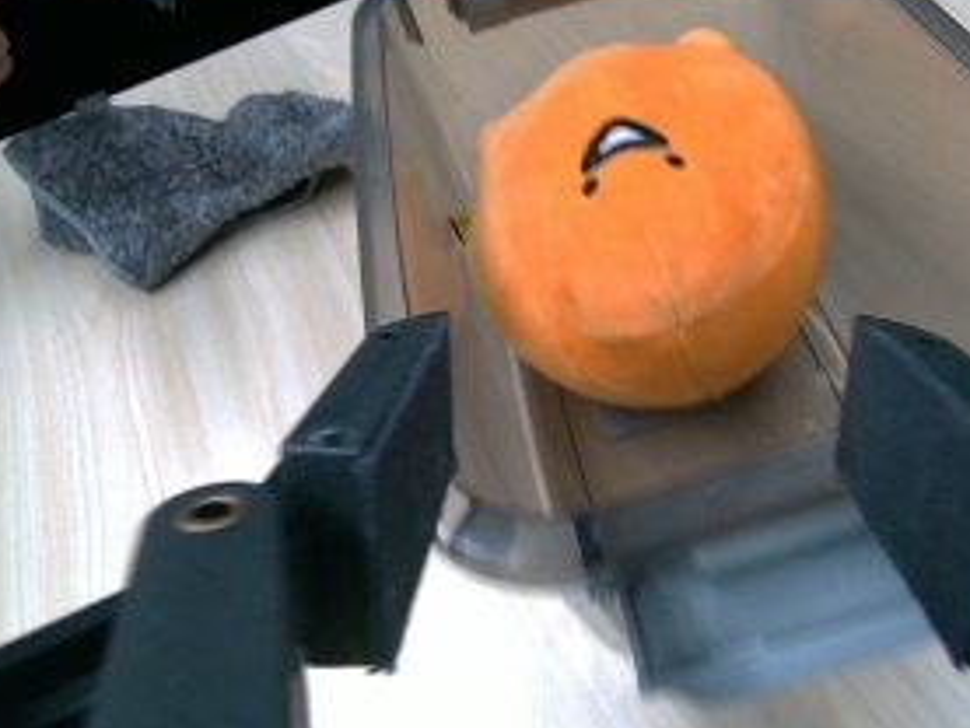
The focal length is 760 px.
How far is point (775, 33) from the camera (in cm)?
29.5
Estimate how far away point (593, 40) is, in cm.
30.5
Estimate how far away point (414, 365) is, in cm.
8.8
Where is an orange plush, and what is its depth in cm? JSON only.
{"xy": [649, 232], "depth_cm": 21.0}
